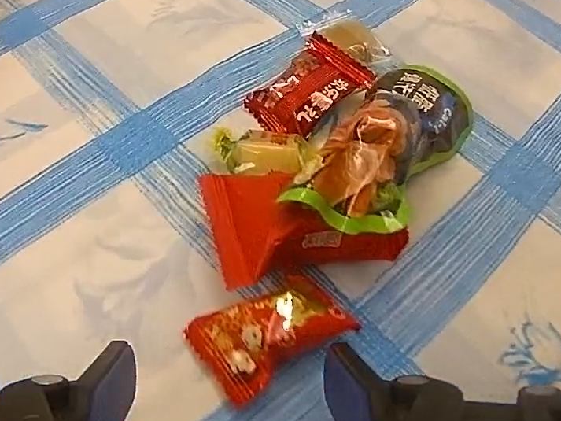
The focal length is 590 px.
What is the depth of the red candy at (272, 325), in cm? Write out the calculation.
True size ≈ 4.2 cm
Edges: (208, 370), (319, 293)
Size in pixels = √((319 − 208)² + (370 − 293)²) = 135 px
Depth = focal length × true size ÷ size in pixels = 590 × 4.2 ÷ 135 = 18.4 cm
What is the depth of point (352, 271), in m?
0.202
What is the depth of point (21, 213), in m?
0.220
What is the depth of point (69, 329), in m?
0.191
